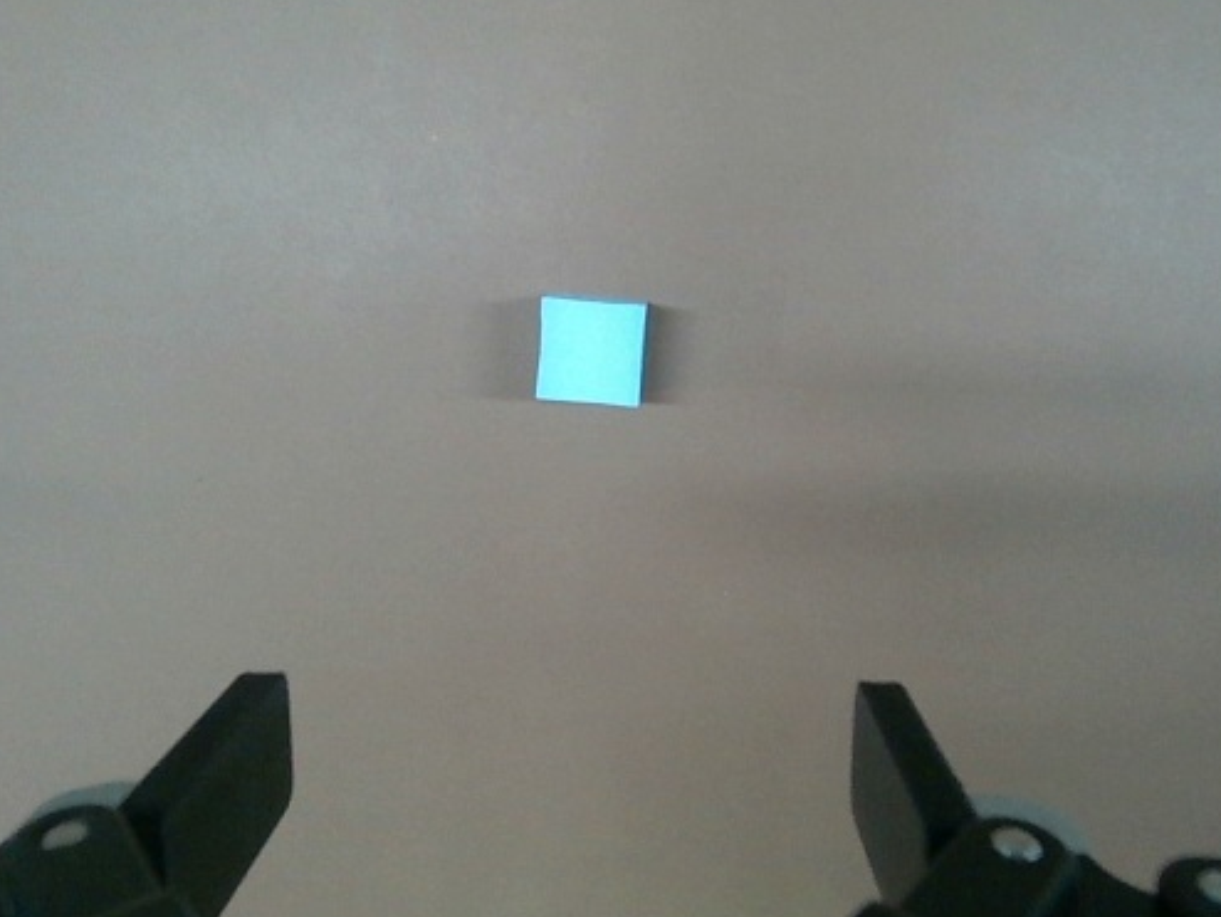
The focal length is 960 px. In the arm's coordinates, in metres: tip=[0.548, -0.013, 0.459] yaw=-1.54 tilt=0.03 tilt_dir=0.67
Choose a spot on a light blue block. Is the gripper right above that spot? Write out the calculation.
Light blue block: pixel (594, 339)
Going straight down, the gripper lands at: (629, 422)
Gap right in the image ≈ -0.018 m
Gap up in the image ≈ 0.056 m
Image right, in the arm's axes = (cos(yaw), sin(yaw)) = (cos(-1.54), sin(-1.54)) = (0.031, -1.000)
Image up, in the arm's axes = (-sin(yaw), cos(yaw)) = (1.000, 0.031)
Move = gap right · image right + gap up · image up = -0.018 · (0.031, -1.000) + 0.056 · (1.000, 0.031) = (0.055, 0.020) m
New position = tip + move = (0.548, -0.013) + (0.055, 0.020) = (0.603, 0.007) m
Length of the move = √(0.055² + 0.020²) = 0.059 m
Lined up (within 0.02 m)? 0.059 ≥ 0.02, so no
